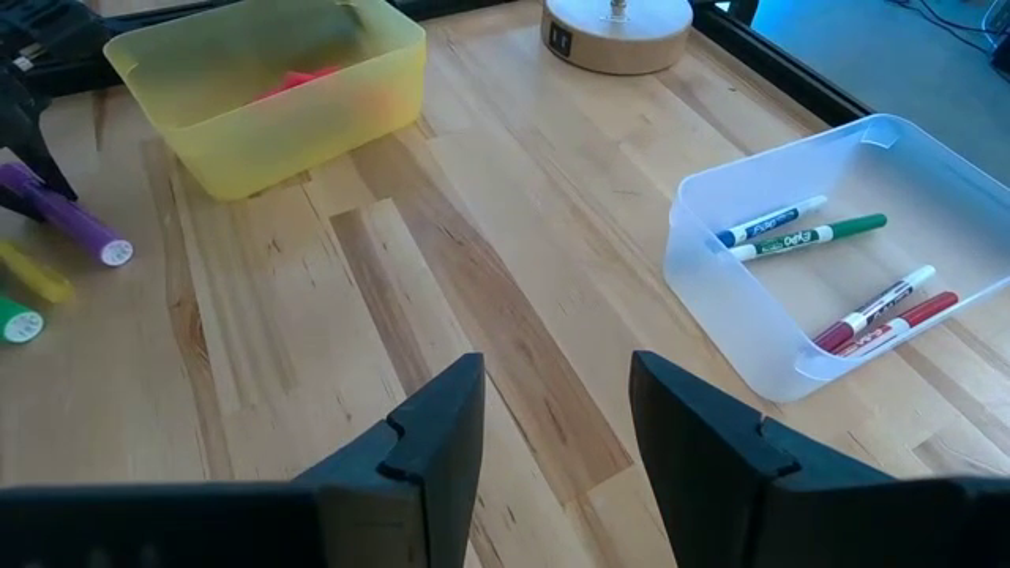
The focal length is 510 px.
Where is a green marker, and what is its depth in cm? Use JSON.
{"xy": [826, 234], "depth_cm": 33.6}
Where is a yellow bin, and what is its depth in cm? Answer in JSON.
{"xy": [198, 63], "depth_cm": 38.2}
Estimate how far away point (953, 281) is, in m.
0.32
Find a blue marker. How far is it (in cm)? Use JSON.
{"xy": [745, 231], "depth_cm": 33.5}
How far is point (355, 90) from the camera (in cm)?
34.7
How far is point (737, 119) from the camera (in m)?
0.43
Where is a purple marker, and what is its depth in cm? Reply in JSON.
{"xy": [71, 220], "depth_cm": 30.9}
